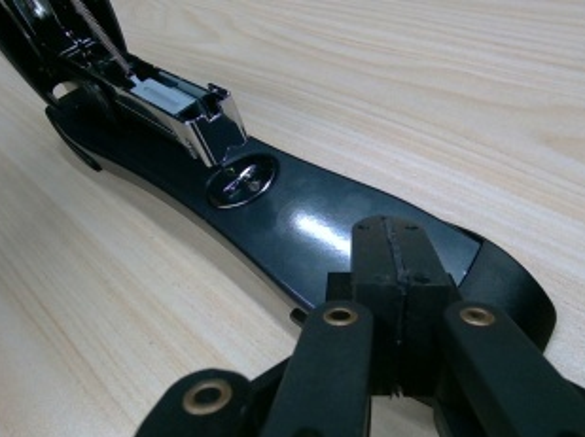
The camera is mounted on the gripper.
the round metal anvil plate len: 2.7 centimeters
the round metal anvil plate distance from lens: 14.6 centimeters
